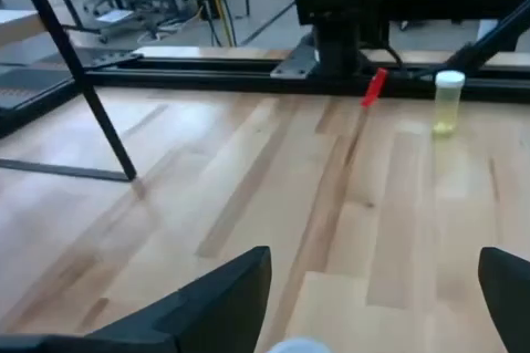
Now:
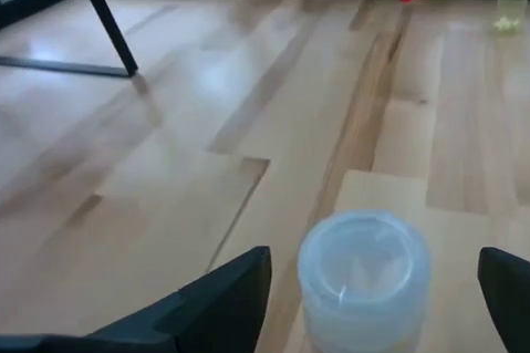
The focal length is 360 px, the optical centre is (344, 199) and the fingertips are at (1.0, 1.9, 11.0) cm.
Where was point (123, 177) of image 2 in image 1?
[126, 281]
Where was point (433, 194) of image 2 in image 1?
[372, 293]
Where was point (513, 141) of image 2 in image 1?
[438, 242]
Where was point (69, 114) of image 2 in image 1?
[79, 219]
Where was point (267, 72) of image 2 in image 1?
[245, 176]
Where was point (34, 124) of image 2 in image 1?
[49, 229]
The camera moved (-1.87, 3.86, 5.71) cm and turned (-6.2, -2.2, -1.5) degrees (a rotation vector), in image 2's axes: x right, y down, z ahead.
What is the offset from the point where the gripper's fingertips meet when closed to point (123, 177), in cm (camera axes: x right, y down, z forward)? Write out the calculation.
Same point in image 1: (126, 281)
Lens distortion: small
Corrected for the turn = (126, 281) rotated by (6.2, 2.2, 1.5) degrees = (147, 234)
Shift in y = 234 - 177 = 57 px
Pixels from centre = 234 - 199 = 35 px
Depth = (focal length · move down - pixels from centre · move ahead) / shift = (360 · 3.86 - 35 · 5.71) / 57 = (1389.6 - 199.85) / 57 = 1189.75 / 57 = 20.9 cm
Right of the camera ≈ -13.0 cm
Down from the camera ≈ -1.3 cm
From the fingertips = (right, down, depth) - fingertips = (-13.0, -1.3, 20.9) - (1.0, 1.9, 11.0) = (-14.0, -3.2, 9.9) cm
Would closing now pinch that exact spot? no
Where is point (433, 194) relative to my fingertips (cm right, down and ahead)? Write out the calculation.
Same point in image 1: (372, 293)
Lens distortion: small
Corrected for the turn = (372, 293) rotated by (6.2, 2.2, 1.5) degrees = (383, 253)
Shift in y = 253 - 194 = 59 px
Pixels from centre = 253 - 199 = 54 px
Depth = (focal length · move down - pixels from centre · move ahead) / shift = (360 · 3.86 - 54 · 5.71) / 59 = (1389.6 - 308.34) / 59 = 1081.26 / 59 = 18.3 cm
Right of the camera = (x - centre x) · depth / focal length = (433 - 344) · 18.3 / 360 = 4.5 cm
Down from the camera = (y - centre y) · depth / focal length = (194 - 199) · 18.3 / 360 = -0.3 cm
From the fingertips = (right, down, depth) - fingertips = (4.5, -0.3, 18.3) - (1.0, 1.9, 11.0) = (3.5, -2.2, 7.3) cm
Would closing now pinch that exact spot? no
